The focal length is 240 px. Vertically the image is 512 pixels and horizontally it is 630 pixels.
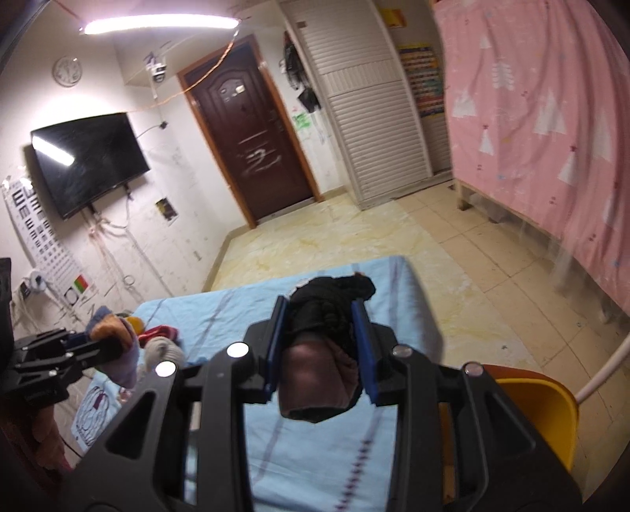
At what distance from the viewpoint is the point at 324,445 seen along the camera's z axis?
144mm

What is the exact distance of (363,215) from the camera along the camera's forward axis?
2077 mm

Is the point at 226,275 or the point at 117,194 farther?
the point at 226,275

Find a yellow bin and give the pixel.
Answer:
[532, 410]

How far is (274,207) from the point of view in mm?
2755

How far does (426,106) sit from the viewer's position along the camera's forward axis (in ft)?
5.68

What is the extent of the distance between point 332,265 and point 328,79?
4.691 feet

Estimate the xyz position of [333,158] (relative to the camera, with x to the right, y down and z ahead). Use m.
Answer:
(0.150, -0.918, 2.352)

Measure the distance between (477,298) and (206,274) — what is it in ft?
6.78

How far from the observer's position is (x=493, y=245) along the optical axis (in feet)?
3.90

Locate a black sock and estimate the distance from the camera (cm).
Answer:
(327, 315), 10.8 cm

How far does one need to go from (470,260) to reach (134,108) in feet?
9.21

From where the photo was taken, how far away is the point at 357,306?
0.11 metres

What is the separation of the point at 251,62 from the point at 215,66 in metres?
0.39

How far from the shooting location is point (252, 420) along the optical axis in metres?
0.18

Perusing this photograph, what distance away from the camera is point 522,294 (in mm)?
851

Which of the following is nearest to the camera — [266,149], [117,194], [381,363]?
[381,363]

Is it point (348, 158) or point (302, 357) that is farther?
point (348, 158)

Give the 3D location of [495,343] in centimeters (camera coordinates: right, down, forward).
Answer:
(73.7, 39.8, 75.9)
